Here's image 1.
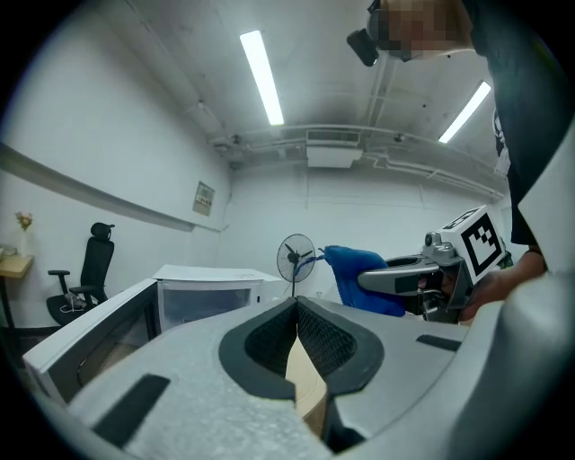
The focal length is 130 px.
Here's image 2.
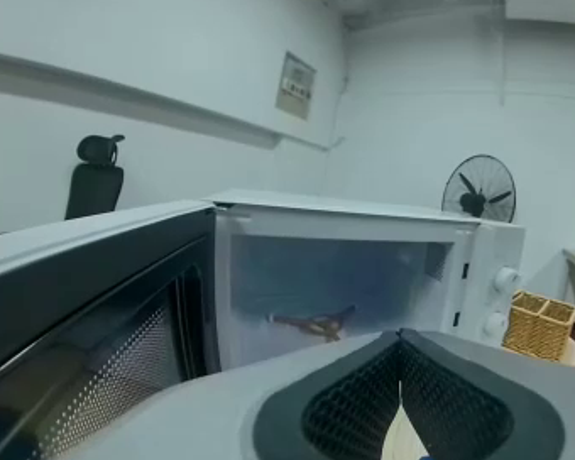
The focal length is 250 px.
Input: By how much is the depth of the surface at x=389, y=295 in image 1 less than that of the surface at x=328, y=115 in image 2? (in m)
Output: 2.52 m
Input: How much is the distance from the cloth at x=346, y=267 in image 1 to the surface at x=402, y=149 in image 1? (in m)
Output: 3.43 m
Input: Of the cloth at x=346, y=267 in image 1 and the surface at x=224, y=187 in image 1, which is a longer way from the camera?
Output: The surface at x=224, y=187 in image 1
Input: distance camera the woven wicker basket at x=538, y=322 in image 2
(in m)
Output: 0.30 m
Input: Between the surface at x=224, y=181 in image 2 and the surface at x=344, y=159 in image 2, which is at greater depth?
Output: The surface at x=344, y=159 in image 2
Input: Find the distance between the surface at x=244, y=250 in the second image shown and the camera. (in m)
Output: 0.52 m
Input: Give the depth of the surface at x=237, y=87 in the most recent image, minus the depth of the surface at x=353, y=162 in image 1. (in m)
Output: -0.78 m
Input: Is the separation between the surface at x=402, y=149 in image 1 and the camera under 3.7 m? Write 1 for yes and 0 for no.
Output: 1
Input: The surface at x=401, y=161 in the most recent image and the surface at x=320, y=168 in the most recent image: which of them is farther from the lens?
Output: The surface at x=320, y=168 in the most recent image
